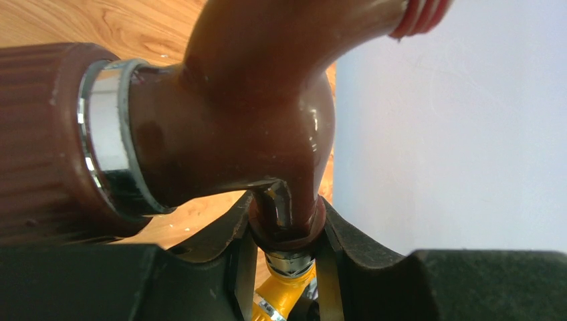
* **distance from camera to the glossy reddish-brown faucet located at (254, 114):** 3 inches.
* **distance from camera to the surface at (143, 217):** 3 inches.
* **distance from camera to the surface at (242, 251):** 3 inches.
* **distance from camera to the surface at (467, 215):** 27 inches.
* **distance from camera to the surface at (168, 56):** 14 inches.
* **distance from camera to the surface at (95, 13):** 11 inches.
* **distance from the glossy reddish-brown faucet located at (254, 114) to the surface at (467, 215):** 30 inches.
